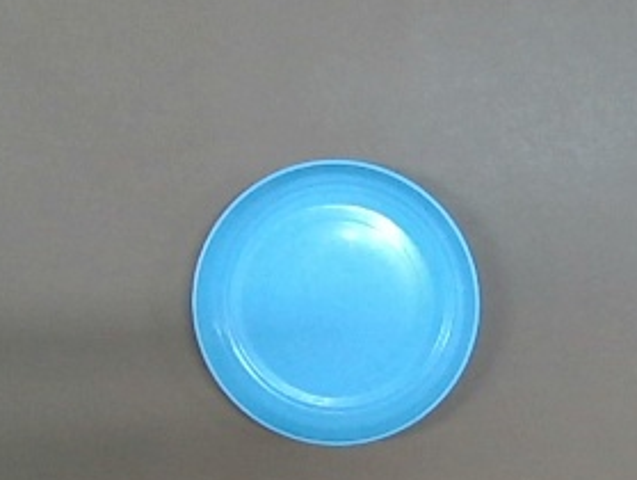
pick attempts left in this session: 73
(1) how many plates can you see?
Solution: just one
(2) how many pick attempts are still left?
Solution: 73 attempts
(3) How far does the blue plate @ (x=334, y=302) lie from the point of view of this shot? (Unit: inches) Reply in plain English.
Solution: Maybe 24.6 inches.
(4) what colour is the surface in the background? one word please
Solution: grey
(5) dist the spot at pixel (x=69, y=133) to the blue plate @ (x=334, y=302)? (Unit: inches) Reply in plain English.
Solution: approx 8.7 inches
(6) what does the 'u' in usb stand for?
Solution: universal
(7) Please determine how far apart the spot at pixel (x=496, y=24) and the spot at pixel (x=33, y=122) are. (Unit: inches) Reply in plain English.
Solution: It comes to 13.1 inches.
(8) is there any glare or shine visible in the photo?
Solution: yes, there's a bright shiny reflection toward the upper right of the plate.
